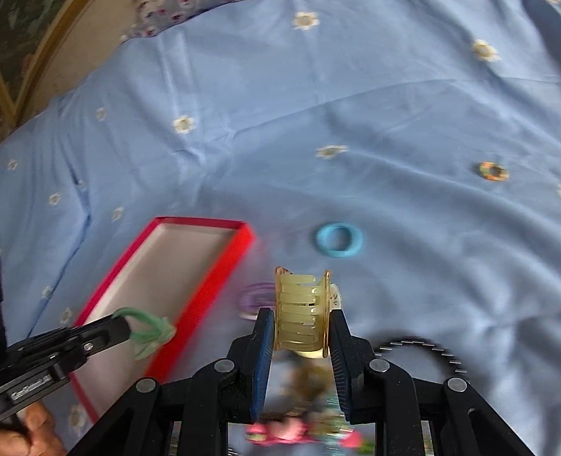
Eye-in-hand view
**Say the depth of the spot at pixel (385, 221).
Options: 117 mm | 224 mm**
224 mm

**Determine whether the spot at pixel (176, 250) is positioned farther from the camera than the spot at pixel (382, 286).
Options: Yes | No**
Yes

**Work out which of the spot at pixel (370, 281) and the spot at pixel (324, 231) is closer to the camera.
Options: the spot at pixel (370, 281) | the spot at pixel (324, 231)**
the spot at pixel (370, 281)

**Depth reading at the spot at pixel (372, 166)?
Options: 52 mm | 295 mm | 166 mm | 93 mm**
295 mm

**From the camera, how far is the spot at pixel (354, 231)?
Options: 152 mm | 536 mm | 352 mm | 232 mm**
232 mm

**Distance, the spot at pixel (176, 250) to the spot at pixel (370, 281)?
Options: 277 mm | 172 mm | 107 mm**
277 mm

